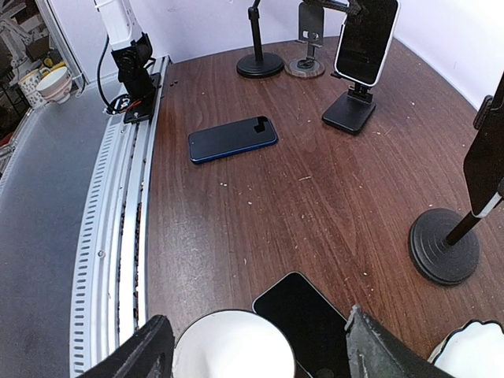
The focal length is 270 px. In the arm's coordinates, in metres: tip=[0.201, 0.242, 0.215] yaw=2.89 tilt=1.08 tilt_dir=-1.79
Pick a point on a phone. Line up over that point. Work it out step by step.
Phone: at (249, 134)
Where the gripper would land: (271, 350)
Offset right in the picture ≈ -0.025 m
Offset up in the picture ≈ 0.334 m
Picture right, in the arm's axes = (cos(yaw), sin(yaw)) = (cos(2.89), sin(2.89)) = (-0.969, 0.249)
Picture up, in the arm's axes = (-sin(yaw), cos(yaw)) = (-0.249, -0.969)
Move = offset right × picture right + offset up × picture up = -0.025 × (-0.969, 0.249) + 0.334 × (-0.249, -0.969) = (-0.059, -0.330) m
New position = tip + move = (0.201, 0.242) + (-0.059, -0.330) = (0.142, -0.088) m
Length of the move = √((-0.059)² + (-0.330)²) = 0.335 m
Lined up already (within 0.02 m)? 0.335 ≥ 0.02, so no
